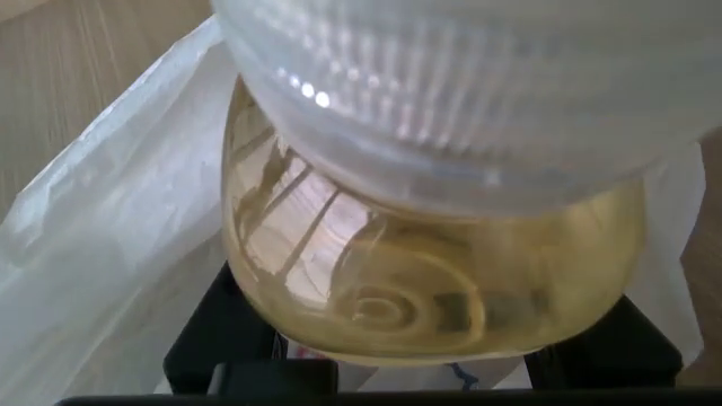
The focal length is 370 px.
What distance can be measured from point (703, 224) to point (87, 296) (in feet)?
0.976

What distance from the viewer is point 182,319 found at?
175 millimetres

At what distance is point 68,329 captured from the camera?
0.175 m

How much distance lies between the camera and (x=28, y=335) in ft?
0.555

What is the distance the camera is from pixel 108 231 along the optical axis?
0.171 m

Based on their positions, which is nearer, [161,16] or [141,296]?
[141,296]

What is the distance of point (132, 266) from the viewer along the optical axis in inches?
7.16

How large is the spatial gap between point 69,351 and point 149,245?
0.199 feet

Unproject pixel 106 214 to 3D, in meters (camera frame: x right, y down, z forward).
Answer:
(-0.116, 0.006, 0.168)

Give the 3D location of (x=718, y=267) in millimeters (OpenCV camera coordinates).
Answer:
(160, 30, 164)

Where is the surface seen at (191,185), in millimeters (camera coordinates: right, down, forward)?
(-79, -7, 173)

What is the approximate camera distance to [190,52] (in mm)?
150

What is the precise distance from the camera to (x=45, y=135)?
0.278 m

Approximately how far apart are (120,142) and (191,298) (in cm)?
7.9

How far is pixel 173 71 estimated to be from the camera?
0.497ft

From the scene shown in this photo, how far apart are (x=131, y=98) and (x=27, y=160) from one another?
185 mm

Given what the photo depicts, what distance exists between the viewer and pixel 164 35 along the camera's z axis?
1.073 feet

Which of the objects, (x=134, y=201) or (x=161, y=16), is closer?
(x=134, y=201)

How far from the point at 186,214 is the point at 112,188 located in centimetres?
3.3

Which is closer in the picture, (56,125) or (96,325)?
(96,325)
